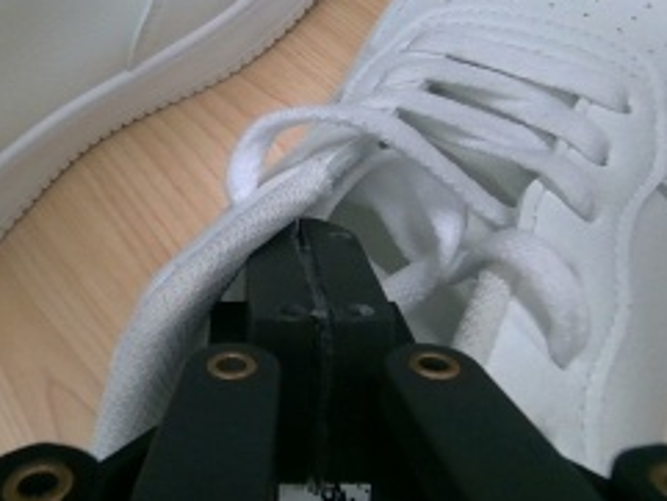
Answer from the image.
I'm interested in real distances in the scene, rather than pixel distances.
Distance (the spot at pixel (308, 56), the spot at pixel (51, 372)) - 14.6 centimeters
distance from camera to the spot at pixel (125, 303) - 19.6 centimeters
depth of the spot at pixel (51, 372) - 19.0 centimeters
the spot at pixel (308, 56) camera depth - 22.7 centimeters
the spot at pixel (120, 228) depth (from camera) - 20.7 centimeters
